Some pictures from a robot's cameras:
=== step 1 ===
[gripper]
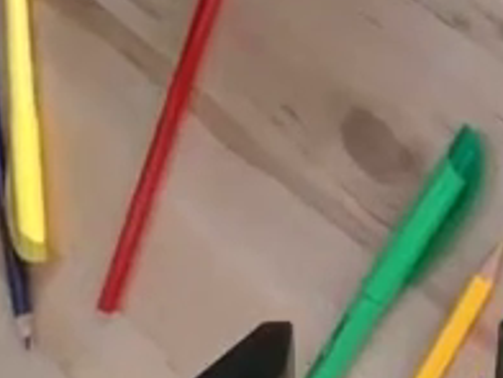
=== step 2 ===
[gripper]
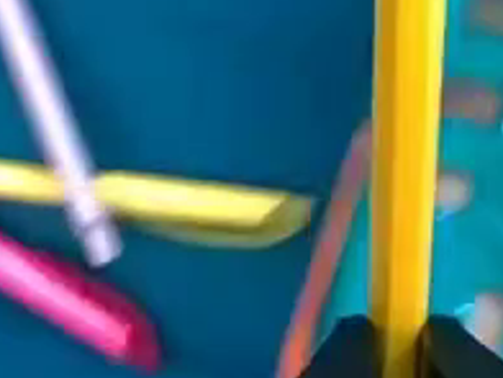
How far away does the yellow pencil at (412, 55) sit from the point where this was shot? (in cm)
8.5
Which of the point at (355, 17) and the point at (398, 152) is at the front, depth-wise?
point at (398, 152)
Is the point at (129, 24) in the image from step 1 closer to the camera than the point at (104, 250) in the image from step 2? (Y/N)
N
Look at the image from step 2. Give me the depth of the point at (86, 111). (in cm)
26.0
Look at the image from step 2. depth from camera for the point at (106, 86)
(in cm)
25.8
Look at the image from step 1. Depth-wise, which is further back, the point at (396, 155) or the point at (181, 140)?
point at (181, 140)
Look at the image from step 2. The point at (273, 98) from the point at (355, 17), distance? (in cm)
3.4
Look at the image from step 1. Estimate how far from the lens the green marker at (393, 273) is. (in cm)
26.6
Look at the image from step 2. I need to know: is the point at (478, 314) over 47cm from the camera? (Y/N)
N
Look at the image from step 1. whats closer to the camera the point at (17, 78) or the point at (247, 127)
point at (247, 127)
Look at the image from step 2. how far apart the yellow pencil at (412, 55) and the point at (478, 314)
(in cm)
18.5
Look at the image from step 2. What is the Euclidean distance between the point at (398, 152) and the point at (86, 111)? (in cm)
18.5
